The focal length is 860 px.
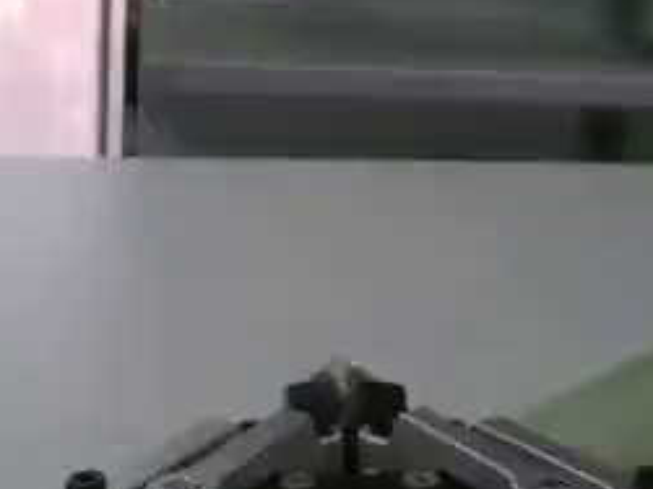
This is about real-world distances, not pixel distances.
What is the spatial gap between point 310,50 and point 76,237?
0.81 metres

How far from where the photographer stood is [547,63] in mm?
1278

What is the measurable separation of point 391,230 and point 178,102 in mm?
1015

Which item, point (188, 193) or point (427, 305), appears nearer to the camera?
point (427, 305)

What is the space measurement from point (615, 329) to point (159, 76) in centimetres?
77.3

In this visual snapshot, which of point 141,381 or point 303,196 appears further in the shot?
point 303,196

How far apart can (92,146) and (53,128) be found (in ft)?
0.26

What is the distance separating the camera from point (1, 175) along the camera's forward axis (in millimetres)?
498

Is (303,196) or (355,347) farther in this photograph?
(303,196)

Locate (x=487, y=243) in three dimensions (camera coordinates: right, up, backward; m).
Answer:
(0.089, 0.001, -0.485)

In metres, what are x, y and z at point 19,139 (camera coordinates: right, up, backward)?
(-0.585, 0.201, -1.599)

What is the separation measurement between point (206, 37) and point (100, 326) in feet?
2.98

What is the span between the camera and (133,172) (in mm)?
526

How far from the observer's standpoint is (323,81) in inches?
44.22

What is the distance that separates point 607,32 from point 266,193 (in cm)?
127.6

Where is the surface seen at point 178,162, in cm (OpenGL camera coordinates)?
(-9.7, 5.3, -55.1)

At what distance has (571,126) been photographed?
165.4 cm

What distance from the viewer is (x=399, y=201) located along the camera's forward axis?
530mm

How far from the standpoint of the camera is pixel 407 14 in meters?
1.51

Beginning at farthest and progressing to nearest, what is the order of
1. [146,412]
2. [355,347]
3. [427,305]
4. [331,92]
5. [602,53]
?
[602,53]
[331,92]
[427,305]
[355,347]
[146,412]

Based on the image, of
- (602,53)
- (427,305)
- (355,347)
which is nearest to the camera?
(355,347)

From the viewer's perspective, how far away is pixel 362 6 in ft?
4.85

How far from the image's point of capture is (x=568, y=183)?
59.8cm
